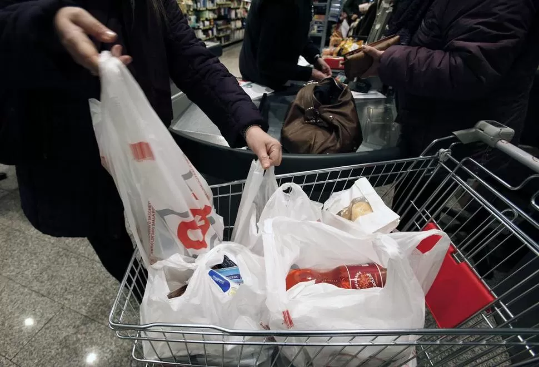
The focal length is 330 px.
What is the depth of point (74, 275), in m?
1.40
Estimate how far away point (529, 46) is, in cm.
89.4
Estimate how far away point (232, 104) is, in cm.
86.7
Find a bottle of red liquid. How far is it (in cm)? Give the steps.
Position in the image: (342, 276)
Edges: (286, 277), (385, 276)
Size in pixels = sqrt((385 - 286)^2 + (277 - 276)^2) = 99 px
Physical size: about 21.3 cm
Depth = focal length * physical size / size in pixels = 330 * 21.3 / 99 = 71.0 cm
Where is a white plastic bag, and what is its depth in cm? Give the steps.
Position in the image: (151, 172)
Edges: (100, 56), (191, 255)
Size in pixels = sqrt((191 - 100)^2 + (255 - 56)^2) = 219 px
Physical size: about 43.6 cm
Depth = focal length * physical size / size in pixels = 330 * 43.6 / 219 = 65.7 cm
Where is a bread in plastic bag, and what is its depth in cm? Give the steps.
Position in the image: (359, 210)
Edges: (324, 203), (398, 218)
Size in pixels = sqrt((398 - 324)^2 + (218 - 203)^2) = 76 px
Physical size: about 19.1 cm
Depth = focal length * physical size / size in pixels = 330 * 19.1 / 76 = 82.9 cm
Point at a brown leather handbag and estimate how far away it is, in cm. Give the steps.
Position in the image: (322, 120)
Edges: (283, 147), (353, 99)
Size in pixels = sqrt((353 - 283)^2 + (147 - 99)^2) = 85 px
Physical size: about 30.2 cm
Depth = focal length * physical size / size in pixels = 330 * 30.2 / 85 = 117.2 cm
